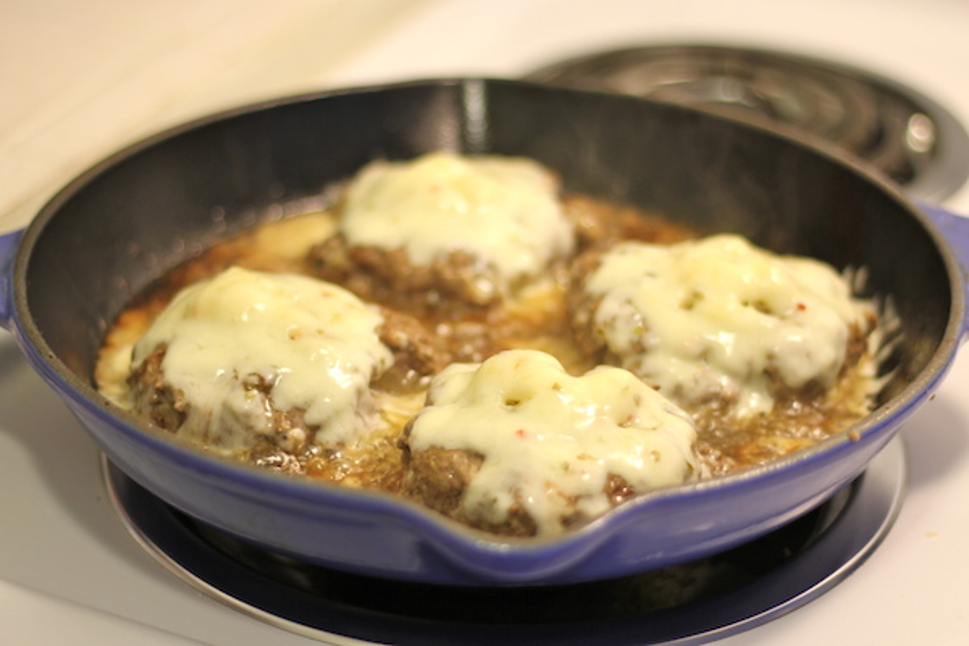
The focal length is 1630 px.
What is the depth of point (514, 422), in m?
0.402
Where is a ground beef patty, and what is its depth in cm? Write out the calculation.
Location: (729, 320)
Edge pixels: (567, 304), (868, 346)
Apparent span = √((868 - 567)² + (346 - 304)²) = 304 px
True span ≈ 8.6 cm
Distance = focal length · true span / apparent span = 1630 · 8.6 / 304 = 46.1 cm
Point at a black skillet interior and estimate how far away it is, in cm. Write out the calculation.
Location: (465, 118)
Edge pixels: (46, 209), (892, 196)
Apparent span = √((892 - 46)² + (209 - 196)²) = 846 px
True span ≈ 28.6 cm
Distance = focal length · true span / apparent span = 1630 · 28.6 / 846 = 55.1 cm
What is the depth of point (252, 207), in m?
0.564
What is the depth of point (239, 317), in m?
0.445
